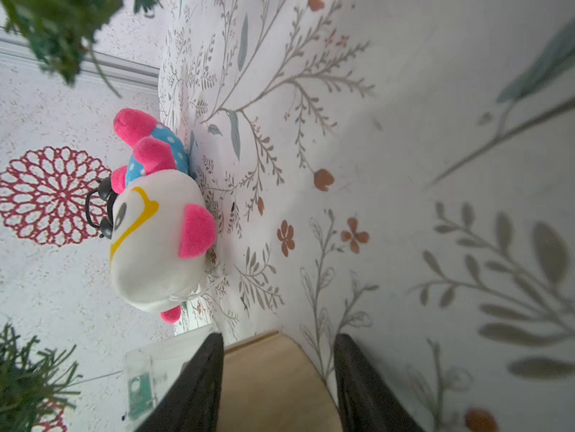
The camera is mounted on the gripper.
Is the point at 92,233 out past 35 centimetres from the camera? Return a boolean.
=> True
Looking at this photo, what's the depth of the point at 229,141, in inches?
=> 7.4 inches
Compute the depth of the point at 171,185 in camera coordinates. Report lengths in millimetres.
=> 197 millimetres
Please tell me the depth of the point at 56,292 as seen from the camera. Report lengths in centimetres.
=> 40.5 centimetres
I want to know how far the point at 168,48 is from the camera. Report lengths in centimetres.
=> 37.1 centimetres
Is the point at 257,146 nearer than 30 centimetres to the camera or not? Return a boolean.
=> True
